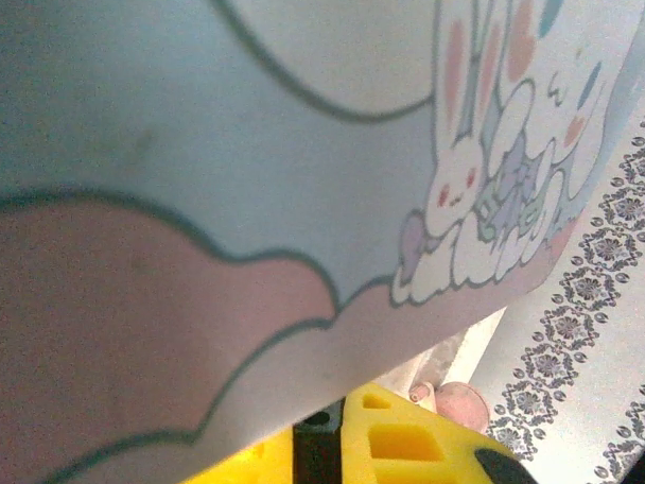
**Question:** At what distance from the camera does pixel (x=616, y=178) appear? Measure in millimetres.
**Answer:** 576 millimetres

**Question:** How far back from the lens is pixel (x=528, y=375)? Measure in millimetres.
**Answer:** 589 millimetres

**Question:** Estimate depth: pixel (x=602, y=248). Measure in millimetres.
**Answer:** 570 millimetres

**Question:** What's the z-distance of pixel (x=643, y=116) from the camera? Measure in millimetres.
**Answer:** 572 millimetres

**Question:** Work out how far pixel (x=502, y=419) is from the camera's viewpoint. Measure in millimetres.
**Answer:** 597 millimetres

